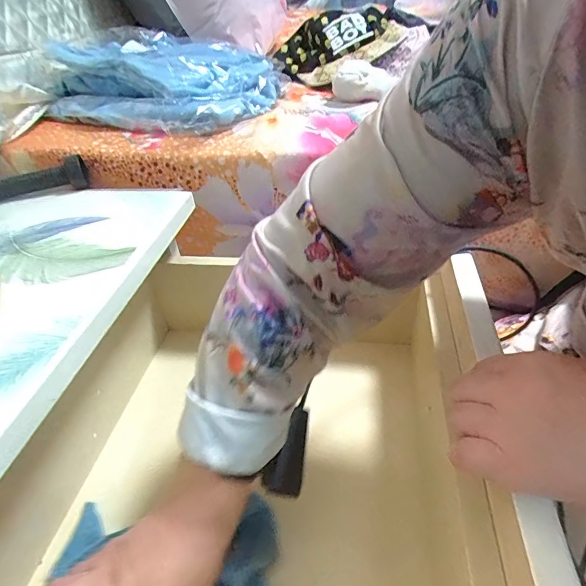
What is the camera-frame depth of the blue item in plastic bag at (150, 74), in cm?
63.9
